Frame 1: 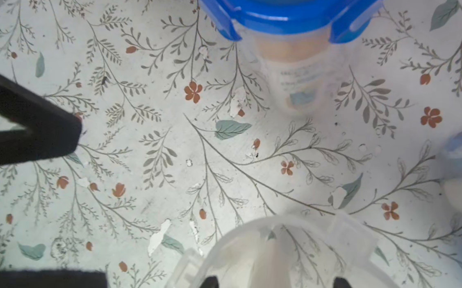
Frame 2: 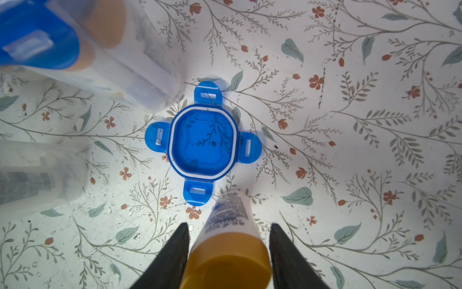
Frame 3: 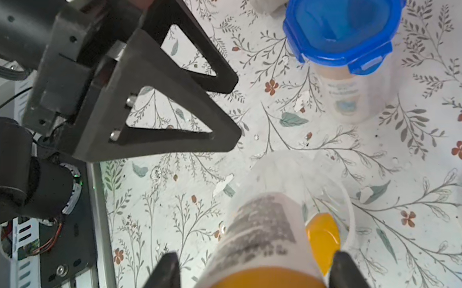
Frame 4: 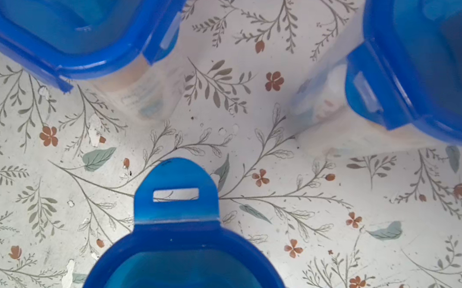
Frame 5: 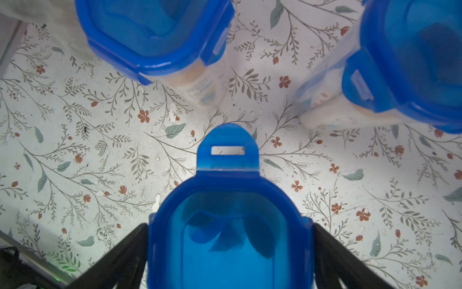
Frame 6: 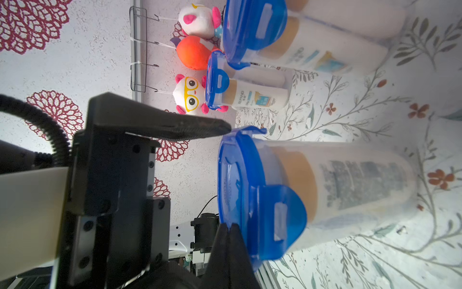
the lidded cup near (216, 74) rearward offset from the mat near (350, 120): 6.2cm
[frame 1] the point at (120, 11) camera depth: 30.5cm
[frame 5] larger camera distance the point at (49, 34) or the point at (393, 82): the point at (49, 34)
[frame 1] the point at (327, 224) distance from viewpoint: 21.2cm
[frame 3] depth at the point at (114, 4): 16.4cm
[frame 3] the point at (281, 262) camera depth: 9.1cm
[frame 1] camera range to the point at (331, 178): 21.8cm
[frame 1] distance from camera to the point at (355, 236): 20.4cm
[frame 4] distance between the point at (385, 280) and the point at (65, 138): 30.4cm
